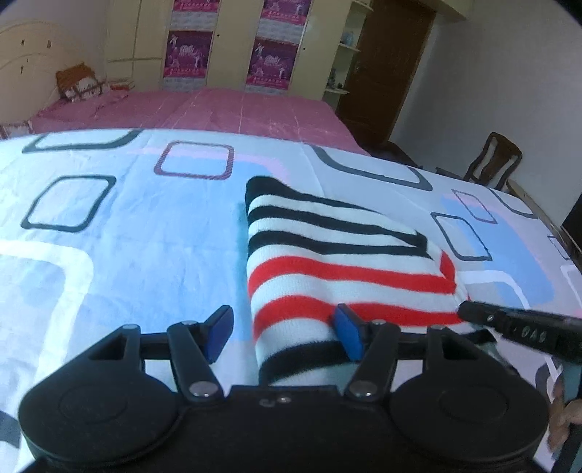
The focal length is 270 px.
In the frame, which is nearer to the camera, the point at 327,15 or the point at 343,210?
the point at 343,210

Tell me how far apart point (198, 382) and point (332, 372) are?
8.5 centimetres

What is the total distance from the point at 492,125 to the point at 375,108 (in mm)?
1449

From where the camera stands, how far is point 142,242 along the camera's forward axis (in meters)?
0.222

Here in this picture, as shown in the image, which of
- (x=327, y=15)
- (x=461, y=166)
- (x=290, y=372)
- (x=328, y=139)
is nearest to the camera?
(x=290, y=372)

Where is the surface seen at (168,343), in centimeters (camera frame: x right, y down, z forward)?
(-4.0, 3.3, 8.4)

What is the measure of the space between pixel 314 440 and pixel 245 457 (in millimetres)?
14

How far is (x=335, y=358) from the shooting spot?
132 millimetres

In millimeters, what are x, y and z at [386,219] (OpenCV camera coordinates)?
(108, -30, 276)

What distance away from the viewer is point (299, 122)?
128.6 cm

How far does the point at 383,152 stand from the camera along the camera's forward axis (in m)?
2.861

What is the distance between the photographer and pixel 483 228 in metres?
0.421

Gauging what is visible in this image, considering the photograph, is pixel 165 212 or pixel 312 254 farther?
pixel 165 212

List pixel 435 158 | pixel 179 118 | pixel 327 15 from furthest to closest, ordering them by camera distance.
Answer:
1. pixel 435 158
2. pixel 327 15
3. pixel 179 118

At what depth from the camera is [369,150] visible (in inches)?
109.93

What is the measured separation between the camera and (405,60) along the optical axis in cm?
235.0

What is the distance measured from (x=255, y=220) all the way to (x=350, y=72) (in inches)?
116.51

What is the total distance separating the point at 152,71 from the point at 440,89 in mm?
2862

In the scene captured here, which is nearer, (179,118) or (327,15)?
(179,118)

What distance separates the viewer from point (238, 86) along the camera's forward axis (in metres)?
2.022

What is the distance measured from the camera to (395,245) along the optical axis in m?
0.239

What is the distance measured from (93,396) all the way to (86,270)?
0.186 meters

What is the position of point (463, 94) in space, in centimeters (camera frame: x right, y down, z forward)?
(175.7, -150.1, 192.9)
